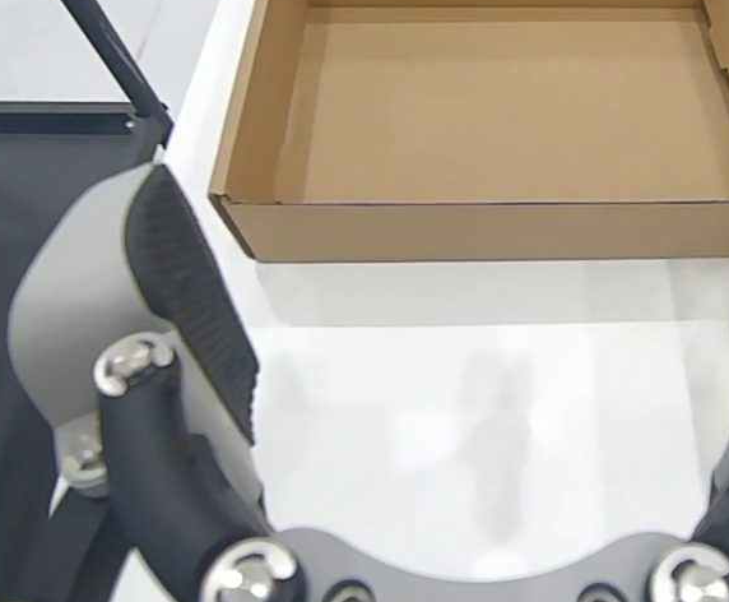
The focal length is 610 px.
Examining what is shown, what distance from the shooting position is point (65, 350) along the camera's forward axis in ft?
0.30

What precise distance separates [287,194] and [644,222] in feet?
0.65

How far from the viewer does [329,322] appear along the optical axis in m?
0.32

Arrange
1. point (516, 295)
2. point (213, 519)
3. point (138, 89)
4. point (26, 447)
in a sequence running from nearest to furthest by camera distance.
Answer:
point (213, 519) → point (516, 295) → point (26, 447) → point (138, 89)

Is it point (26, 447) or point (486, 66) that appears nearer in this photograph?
point (486, 66)

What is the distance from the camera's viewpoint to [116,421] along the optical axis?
85 millimetres

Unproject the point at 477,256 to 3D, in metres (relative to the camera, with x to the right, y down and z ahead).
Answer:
(0.059, -0.022, 0.316)

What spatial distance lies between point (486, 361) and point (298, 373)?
0.301ft

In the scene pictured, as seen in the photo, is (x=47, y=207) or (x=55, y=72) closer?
(x=47, y=207)

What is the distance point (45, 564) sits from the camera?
0.09 meters

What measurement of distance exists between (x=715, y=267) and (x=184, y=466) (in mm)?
309

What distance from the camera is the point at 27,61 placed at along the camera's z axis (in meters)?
1.16

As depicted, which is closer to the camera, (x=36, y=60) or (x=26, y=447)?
(x=26, y=447)

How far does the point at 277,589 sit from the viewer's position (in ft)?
0.22

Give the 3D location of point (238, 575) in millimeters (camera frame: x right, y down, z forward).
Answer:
(-13, 28, 69)

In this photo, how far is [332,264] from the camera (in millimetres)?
332

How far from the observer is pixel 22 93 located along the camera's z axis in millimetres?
1126

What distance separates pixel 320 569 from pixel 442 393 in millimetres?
238

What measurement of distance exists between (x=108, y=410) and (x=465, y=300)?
248 millimetres

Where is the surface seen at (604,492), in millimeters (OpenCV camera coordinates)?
(108, 87, 280)

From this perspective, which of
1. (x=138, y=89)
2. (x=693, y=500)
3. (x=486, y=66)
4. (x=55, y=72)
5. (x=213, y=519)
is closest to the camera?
(x=213, y=519)

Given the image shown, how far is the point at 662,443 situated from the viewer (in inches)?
11.19
